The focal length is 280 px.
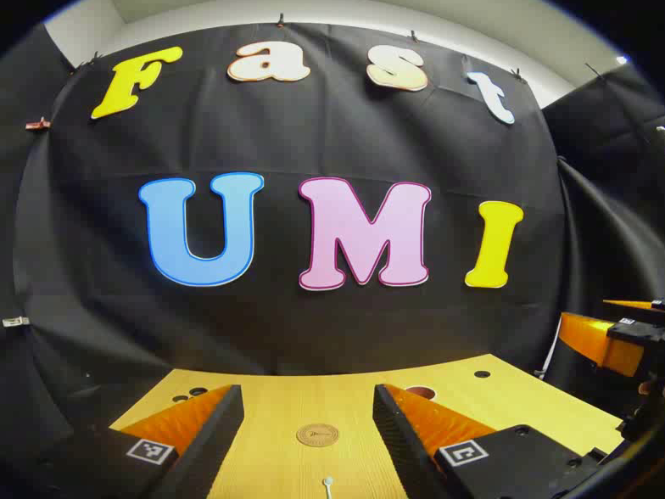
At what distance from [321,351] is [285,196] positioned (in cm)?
48.5

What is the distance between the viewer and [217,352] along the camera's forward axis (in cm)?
66.3

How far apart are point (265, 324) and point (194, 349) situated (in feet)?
0.764

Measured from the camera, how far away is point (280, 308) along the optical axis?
0.674m

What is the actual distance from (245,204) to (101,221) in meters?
0.431

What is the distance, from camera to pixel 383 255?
0.700 m

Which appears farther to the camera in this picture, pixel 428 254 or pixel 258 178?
pixel 428 254

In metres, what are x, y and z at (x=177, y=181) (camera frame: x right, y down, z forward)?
(-0.382, -0.202, 0.582)

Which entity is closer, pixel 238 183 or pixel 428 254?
pixel 238 183

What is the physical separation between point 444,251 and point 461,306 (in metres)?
0.206

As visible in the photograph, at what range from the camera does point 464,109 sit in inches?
27.65

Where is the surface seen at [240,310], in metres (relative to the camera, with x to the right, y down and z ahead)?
(-0.237, 0.177, 0.657)

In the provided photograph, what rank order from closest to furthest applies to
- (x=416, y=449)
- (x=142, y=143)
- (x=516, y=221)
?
(x=416, y=449), (x=142, y=143), (x=516, y=221)

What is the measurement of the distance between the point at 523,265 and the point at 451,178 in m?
0.431

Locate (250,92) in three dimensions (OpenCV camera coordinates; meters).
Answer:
(-0.213, -0.501, 0.610)

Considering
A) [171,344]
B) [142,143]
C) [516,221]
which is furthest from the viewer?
[516,221]

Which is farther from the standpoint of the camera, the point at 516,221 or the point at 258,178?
the point at 516,221

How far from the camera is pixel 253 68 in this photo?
1.984ft

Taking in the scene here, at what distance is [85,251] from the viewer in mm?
528

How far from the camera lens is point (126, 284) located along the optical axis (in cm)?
57.6

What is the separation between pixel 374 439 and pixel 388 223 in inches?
22.55

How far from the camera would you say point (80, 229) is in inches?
20.51

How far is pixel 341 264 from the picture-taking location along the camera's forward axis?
2.247 feet
